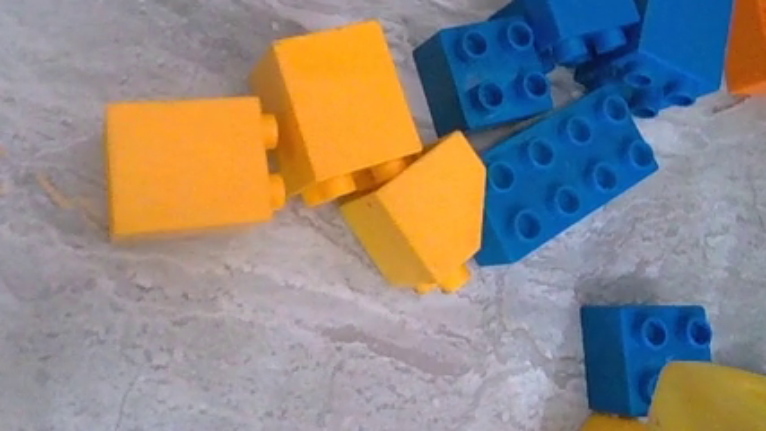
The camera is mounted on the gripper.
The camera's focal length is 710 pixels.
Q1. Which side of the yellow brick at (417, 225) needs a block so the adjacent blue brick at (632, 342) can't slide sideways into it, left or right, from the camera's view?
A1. Right

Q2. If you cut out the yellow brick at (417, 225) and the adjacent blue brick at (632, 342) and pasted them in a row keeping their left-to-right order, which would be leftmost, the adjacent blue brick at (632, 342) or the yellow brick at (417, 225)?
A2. The yellow brick

